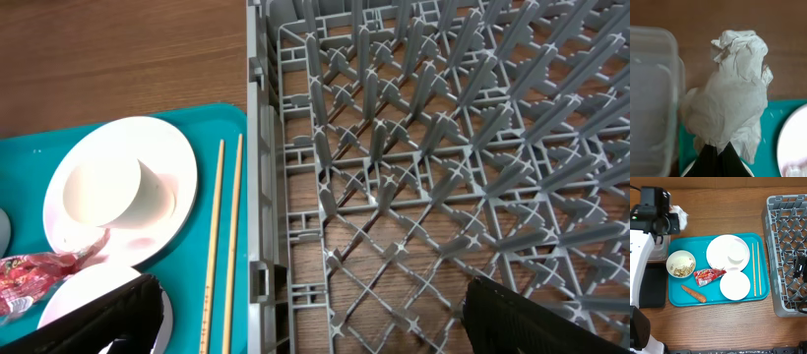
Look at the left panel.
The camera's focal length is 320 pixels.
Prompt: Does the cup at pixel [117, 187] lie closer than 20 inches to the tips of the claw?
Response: Yes.

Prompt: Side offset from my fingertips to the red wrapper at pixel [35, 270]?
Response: Left 29.3 centimetres.

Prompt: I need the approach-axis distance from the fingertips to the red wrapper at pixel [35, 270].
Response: Roughly 18.8 centimetres.

